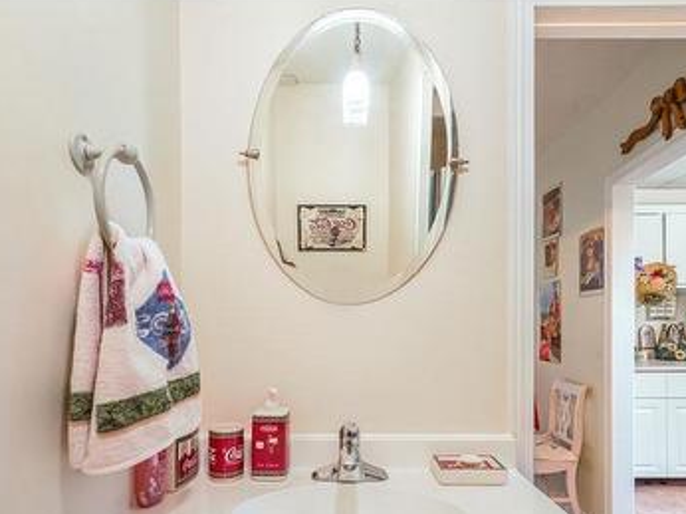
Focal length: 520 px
How much farther the small decorative box on counter at pixel (x=468, y=469) is than the floral hand towel at pixel (x=129, y=360) from the camera: 27.5 cm.
From where the picture was taken, the spot at pixel (x=0, y=262) is about 59.5 cm away.
Looking through the camera, the chrome towel ring is about 70.1 cm away.
The spot at pixel (x=397, y=320) sits 107.5 cm from the camera.
Measured point to point, the small decorative box on counter at pixel (x=468, y=469) and the chrome towel ring at pixel (x=98, y=175) are 78.4 cm apart.
The spot at pixel (x=522, y=421) lies at roughly 104.9 cm from the camera.
Along the camera's viewing axis, the spot at pixel (x=316, y=217) is 107.4 cm out.
